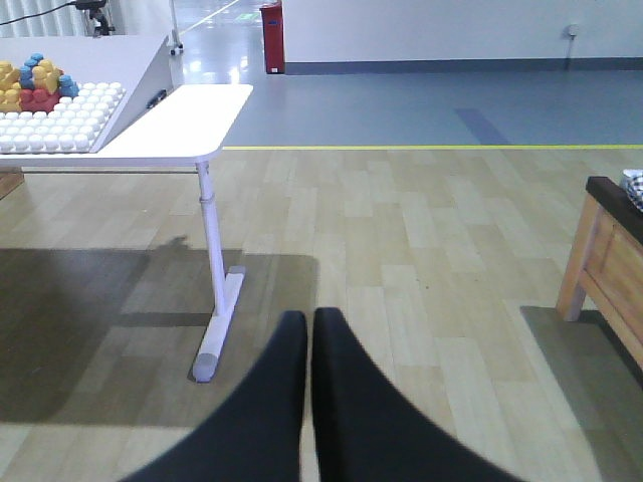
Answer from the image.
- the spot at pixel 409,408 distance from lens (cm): 9.0
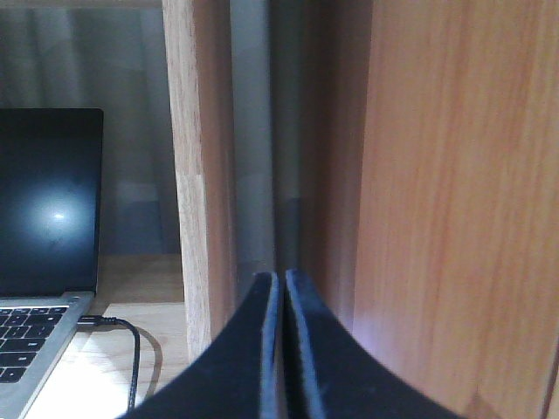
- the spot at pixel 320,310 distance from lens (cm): 9.3
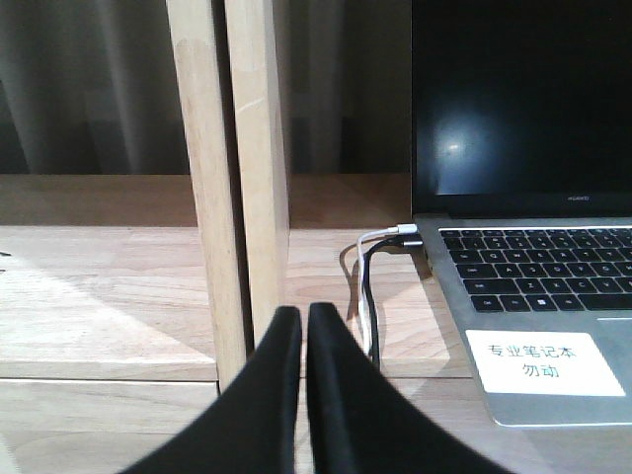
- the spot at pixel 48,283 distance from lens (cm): 39.1
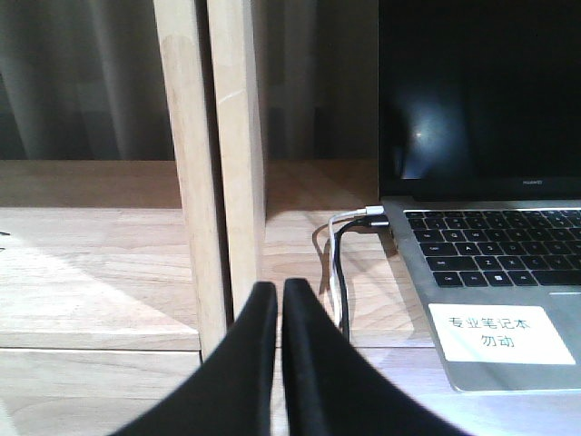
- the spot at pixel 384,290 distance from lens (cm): 35.4
